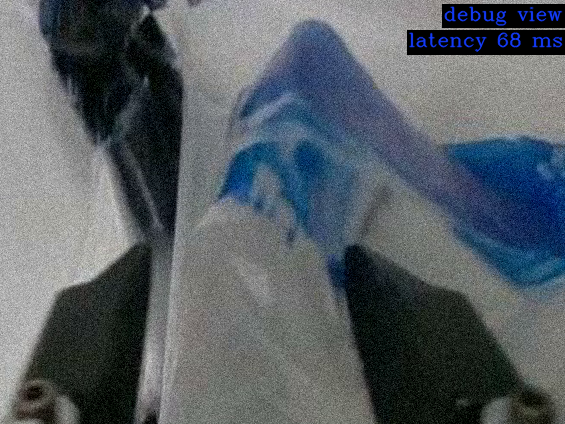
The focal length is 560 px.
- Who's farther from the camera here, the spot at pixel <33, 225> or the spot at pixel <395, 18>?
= spot at pixel <395, 18>
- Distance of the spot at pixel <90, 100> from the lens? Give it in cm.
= 23.0
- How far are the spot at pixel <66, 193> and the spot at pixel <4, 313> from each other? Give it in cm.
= 4.8
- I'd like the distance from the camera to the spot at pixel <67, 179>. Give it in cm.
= 24.3
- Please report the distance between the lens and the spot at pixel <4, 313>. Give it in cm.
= 22.4
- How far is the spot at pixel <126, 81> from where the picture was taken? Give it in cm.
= 23.2
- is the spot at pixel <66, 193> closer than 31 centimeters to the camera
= Yes.
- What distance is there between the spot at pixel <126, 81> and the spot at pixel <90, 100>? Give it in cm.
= 1.6
